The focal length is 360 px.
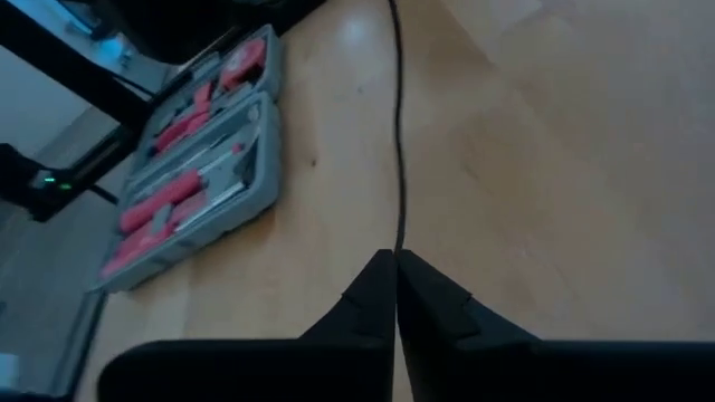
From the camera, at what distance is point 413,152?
216 millimetres

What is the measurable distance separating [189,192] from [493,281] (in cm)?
26.1

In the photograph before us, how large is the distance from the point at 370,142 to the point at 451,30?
0.100 meters

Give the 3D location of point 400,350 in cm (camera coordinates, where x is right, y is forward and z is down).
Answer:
(1.8, 15.9, 6.5)

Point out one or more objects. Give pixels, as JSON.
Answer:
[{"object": "cord", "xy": [398, 135]}]

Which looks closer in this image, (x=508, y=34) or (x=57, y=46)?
(x=508, y=34)

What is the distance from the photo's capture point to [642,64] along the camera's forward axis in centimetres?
16.6

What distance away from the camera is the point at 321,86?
31.4cm

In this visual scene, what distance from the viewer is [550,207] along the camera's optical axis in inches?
6.15

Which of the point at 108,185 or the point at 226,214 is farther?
the point at 108,185

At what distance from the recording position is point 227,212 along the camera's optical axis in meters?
0.251

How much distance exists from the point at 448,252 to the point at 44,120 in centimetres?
430.1

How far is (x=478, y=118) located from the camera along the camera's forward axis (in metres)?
0.202

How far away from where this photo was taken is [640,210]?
137mm

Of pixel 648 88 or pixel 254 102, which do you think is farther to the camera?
pixel 254 102

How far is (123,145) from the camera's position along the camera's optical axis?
495 millimetres

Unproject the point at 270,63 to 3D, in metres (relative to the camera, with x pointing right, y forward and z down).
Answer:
(-0.085, 0.345, -0.133)

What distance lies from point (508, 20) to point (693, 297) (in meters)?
0.185
